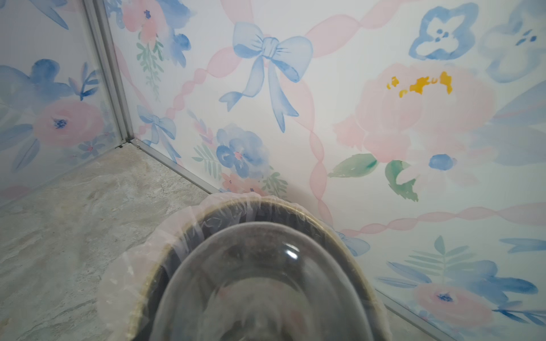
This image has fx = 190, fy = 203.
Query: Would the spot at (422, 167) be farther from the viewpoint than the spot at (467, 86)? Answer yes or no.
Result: yes
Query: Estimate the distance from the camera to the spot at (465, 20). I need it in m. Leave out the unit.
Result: 0.214
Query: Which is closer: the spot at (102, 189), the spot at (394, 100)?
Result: spot at (394, 100)
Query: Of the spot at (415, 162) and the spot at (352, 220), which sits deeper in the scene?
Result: spot at (352, 220)
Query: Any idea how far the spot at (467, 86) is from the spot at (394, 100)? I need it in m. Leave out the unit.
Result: 0.076
